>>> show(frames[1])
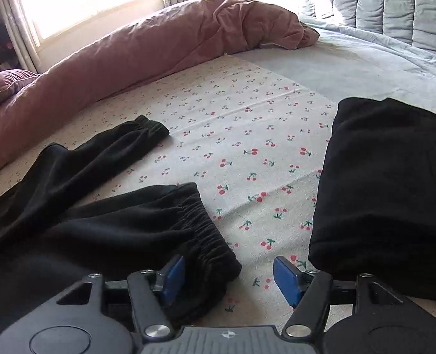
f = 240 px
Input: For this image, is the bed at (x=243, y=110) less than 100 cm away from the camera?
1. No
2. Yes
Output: 2
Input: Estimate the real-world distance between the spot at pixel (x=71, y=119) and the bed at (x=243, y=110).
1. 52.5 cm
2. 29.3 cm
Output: 1
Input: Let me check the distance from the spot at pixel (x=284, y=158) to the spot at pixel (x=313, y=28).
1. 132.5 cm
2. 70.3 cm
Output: 2
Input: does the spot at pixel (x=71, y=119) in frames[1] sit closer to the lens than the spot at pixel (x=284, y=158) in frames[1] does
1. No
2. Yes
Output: 1
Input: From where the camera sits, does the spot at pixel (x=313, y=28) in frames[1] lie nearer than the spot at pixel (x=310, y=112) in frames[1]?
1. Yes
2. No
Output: 2
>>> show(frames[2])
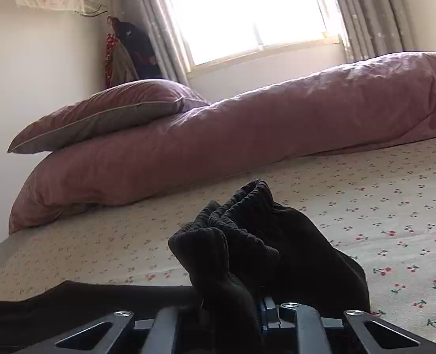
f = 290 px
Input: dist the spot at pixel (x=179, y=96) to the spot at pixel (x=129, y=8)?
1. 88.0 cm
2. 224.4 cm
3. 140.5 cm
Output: 2
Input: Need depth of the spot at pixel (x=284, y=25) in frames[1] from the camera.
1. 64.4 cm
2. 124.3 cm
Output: 1
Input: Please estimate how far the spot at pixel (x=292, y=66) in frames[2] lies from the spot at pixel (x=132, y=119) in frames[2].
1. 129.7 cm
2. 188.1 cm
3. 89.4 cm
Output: 2
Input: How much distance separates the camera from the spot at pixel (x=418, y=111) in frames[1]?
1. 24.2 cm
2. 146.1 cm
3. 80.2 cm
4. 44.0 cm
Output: 1
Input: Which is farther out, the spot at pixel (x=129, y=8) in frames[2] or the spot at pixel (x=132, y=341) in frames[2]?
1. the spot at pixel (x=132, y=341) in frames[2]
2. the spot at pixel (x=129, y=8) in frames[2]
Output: 2
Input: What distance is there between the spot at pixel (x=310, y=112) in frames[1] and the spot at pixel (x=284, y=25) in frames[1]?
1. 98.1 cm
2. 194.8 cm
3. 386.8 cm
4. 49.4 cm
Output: 4
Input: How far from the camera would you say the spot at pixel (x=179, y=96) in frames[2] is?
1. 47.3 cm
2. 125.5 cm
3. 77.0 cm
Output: 3
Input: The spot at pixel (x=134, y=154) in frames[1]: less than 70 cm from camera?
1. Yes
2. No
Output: 1
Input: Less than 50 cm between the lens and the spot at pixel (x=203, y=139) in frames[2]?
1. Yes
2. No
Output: 2
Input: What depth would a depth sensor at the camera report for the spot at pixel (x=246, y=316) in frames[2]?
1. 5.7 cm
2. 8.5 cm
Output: 2
